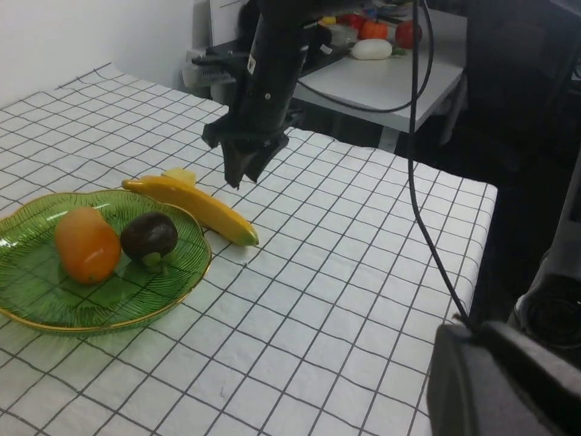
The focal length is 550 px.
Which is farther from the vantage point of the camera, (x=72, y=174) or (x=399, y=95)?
(x=399, y=95)

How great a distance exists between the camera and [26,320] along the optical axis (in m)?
0.501

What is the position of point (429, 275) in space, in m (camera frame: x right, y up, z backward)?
(0.182, -0.076, -0.731)

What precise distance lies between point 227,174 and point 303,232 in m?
0.172

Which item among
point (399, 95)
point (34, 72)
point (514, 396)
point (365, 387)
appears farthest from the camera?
point (399, 95)

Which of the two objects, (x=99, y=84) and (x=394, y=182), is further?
(x=99, y=84)

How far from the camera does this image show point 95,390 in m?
0.499

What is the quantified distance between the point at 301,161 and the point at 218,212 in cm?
30.4

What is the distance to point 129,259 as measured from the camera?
25.03 inches

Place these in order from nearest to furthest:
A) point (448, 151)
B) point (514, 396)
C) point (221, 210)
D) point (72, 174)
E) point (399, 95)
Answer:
point (514, 396) → point (221, 210) → point (72, 174) → point (399, 95) → point (448, 151)

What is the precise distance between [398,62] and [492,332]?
1.534m

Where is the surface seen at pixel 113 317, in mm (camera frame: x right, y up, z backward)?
(-184, -103, -560)

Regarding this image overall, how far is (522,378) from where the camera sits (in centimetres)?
9.6

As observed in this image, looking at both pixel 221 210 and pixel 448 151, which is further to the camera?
pixel 448 151

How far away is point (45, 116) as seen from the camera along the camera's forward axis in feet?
3.170

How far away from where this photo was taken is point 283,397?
52.6 centimetres

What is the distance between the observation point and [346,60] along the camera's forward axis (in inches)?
59.19

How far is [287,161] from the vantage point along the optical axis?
0.954m

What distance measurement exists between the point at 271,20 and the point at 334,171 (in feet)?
1.455

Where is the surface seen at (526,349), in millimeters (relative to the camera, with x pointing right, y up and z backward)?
(44, -25, -105)

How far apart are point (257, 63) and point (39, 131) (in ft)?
1.741

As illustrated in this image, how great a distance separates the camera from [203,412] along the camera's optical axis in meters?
0.499

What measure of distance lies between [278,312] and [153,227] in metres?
0.173
